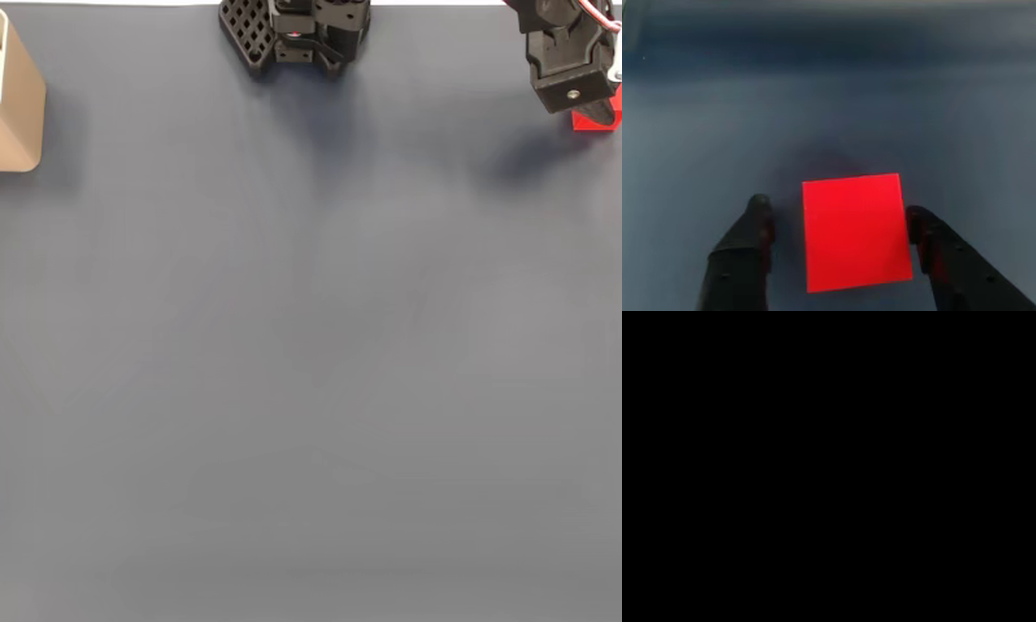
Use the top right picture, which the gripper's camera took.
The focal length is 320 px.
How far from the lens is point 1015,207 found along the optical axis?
15.3cm

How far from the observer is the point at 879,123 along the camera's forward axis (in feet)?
0.52

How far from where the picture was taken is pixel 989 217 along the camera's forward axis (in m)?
0.15

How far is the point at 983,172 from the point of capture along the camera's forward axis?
0.15m
